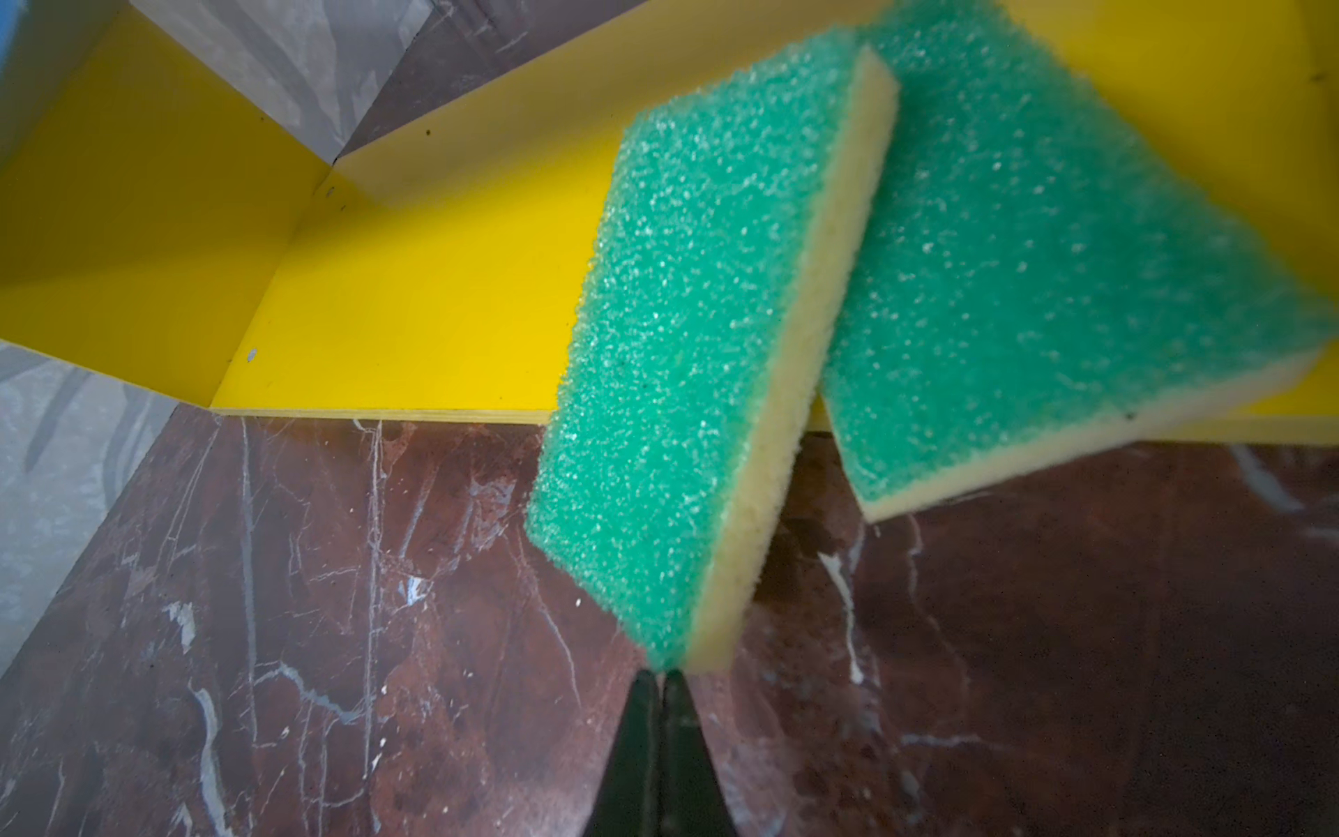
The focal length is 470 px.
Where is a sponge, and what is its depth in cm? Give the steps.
Position in the image: (746, 169)
Edge pixels: (617, 616), (781, 52)
Size in pixels = √((781 - 617)² + (616 - 52)²) = 587 px
Physical size ≈ 12.7 cm
Distance = focal length · physical size / size in pixels = 470 · 12.7 / 587 = 10.2 cm
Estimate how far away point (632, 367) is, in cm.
12.2
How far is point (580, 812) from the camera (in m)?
0.123
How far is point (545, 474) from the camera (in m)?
0.137
